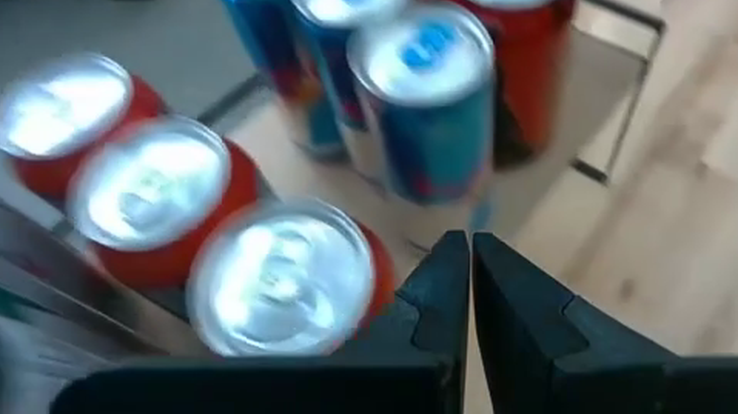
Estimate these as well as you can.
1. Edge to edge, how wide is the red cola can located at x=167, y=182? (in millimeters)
57 mm
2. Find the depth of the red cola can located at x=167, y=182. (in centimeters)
17.6 cm
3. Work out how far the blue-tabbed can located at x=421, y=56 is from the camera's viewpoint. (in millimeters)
182 mm
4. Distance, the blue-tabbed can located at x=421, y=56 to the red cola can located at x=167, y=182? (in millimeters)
101 mm
